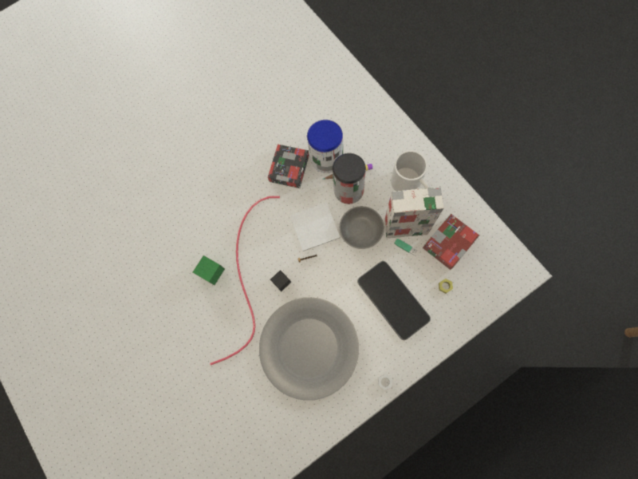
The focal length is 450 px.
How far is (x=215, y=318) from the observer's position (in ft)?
3.064

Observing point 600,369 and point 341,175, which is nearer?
point 341,175

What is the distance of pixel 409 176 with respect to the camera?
0.988m

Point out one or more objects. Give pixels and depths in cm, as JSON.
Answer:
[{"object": "plug", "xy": [405, 247], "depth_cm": 94.2}, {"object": "bowl", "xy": [361, 227], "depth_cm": 96.3}, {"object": "plate", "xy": [309, 349], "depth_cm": 90.1}]

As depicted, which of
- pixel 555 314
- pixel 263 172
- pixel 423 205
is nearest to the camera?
pixel 423 205

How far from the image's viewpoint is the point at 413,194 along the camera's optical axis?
802 millimetres

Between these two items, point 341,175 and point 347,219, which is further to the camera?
point 347,219

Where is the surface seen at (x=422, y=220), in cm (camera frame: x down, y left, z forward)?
(-3.6, -19.6, 85.3)

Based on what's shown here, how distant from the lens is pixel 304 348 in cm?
90.2

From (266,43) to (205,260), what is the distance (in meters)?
0.569

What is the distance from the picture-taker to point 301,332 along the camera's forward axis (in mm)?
911

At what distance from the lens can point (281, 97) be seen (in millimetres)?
1066

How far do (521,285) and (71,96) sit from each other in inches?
44.51

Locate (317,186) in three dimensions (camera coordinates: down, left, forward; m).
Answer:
(-0.118, 0.004, 0.999)

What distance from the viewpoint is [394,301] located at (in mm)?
913

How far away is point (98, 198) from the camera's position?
102.4cm

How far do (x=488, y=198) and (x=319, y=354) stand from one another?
1.009 metres

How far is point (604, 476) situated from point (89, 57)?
135.6cm
